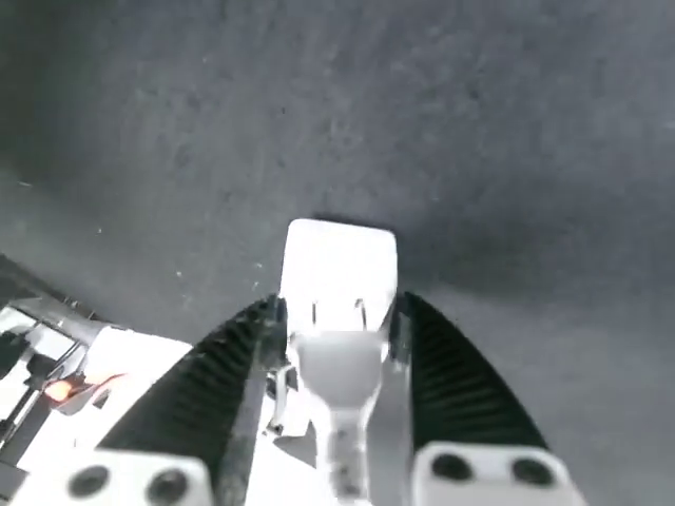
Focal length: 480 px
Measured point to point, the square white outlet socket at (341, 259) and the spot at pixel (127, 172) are 7.2 cm apart.
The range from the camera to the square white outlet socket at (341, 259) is 13.0 cm.
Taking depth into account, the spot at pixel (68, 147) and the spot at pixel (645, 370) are 18.9 cm apart.
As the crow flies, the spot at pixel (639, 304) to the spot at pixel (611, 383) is 4.5 cm.
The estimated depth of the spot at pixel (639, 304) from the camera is 12.7 cm.
